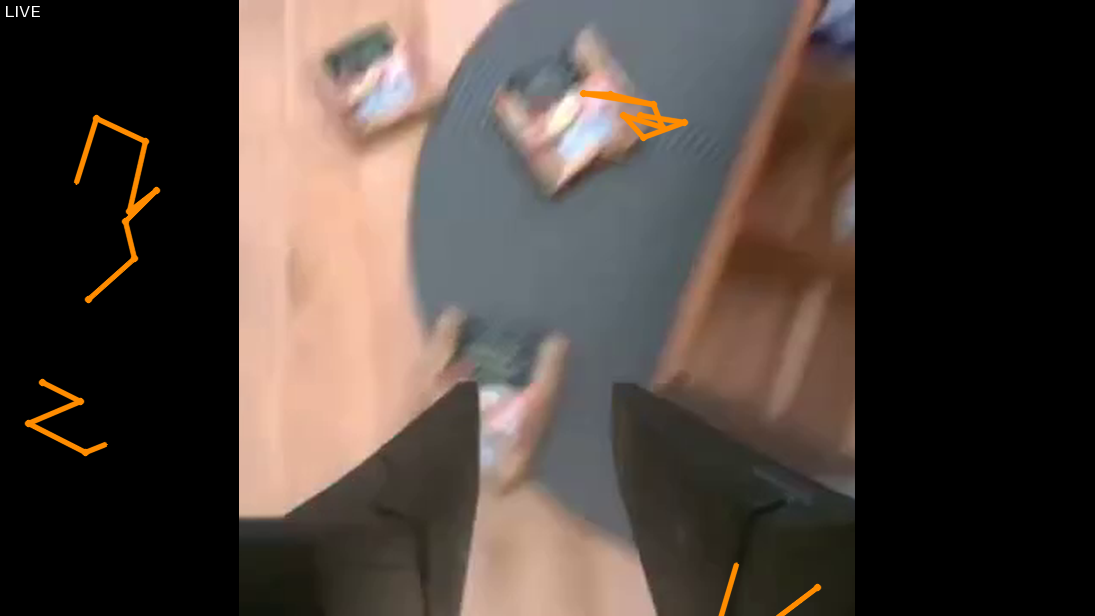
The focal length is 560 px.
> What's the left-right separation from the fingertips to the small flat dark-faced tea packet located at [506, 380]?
Left: 0.3in
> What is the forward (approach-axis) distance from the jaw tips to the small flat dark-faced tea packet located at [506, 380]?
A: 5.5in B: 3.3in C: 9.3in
A
